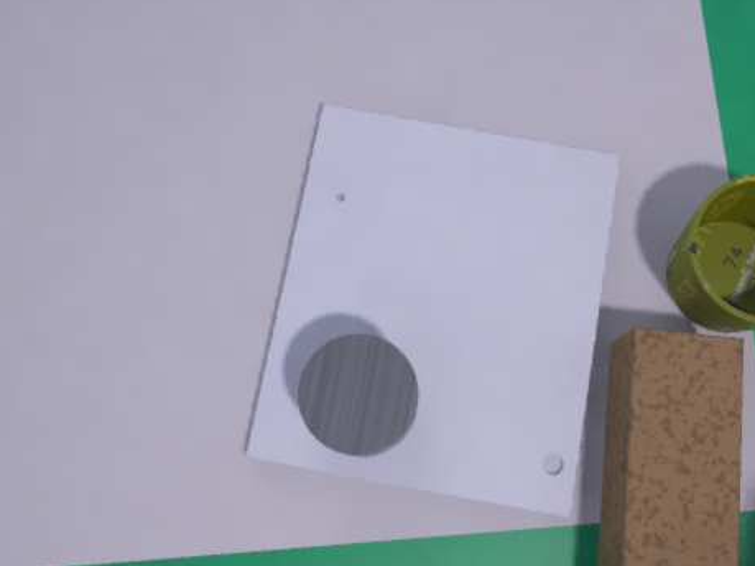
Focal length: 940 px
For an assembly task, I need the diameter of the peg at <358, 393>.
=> 2.0 inches
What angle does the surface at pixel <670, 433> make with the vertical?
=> 90 deg
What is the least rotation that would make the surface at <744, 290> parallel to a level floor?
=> 0 deg
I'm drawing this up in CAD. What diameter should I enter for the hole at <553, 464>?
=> 0.4 inches
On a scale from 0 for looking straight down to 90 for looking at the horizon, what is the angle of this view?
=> 12 deg
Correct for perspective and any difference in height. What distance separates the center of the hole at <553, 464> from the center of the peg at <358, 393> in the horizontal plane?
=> 3.6 inches
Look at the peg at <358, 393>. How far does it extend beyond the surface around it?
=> 1.8 inches
